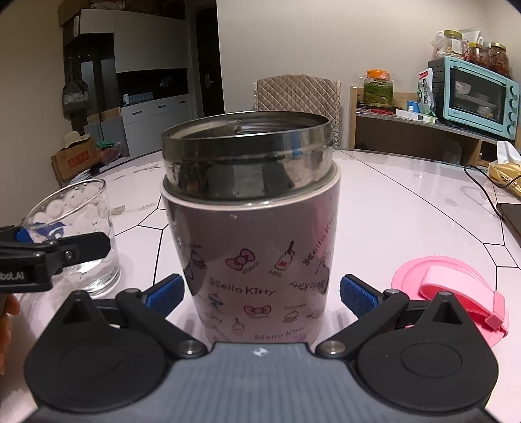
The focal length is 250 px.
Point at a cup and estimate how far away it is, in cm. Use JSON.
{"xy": [252, 222], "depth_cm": 7.9}
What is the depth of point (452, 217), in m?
0.255
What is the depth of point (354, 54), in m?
0.951
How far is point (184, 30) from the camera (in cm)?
224.8
